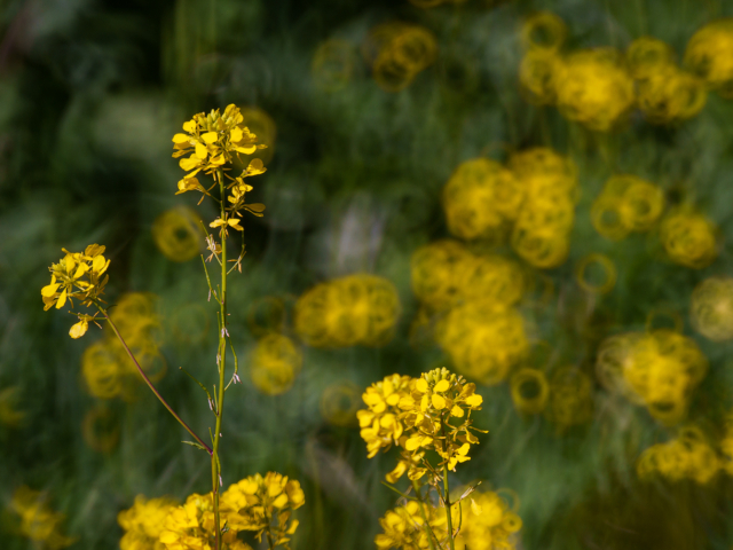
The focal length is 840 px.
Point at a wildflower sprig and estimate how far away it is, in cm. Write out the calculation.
Pixel: (77, 283)
Edge pixels: (69, 334), (91, 244)
Span in pixels = √((91 − 69)² + (334 − 244)²) = 93 px
True span ≈ 4.5 cm
Distance = focal length × true span / span in pixels = 840 × 4.5 / 93 = 40.6 cm
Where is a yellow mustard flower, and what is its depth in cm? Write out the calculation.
Pixel: (441, 416)
Edge pixels: (435, 369), (449, 469)
Span in pixels = √((449 − 435)² + (469 − 369)²) = 101 px
True span ≈ 4.8 cm
Distance = focal length × true span / span in pixels = 840 × 4.8 / 101 = 39.9 cm
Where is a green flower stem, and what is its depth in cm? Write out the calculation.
Pixel: (150, 383)
Edge pixels: (95, 304), (211, 455)
Span in pixels = √((211 − 95)² + (455 − 304)²) = 190 px
True span ≈ 8.5 cm
Distance = focal length × true span / span in pixels = 840 × 8.5 / 190 = 37.6 cm
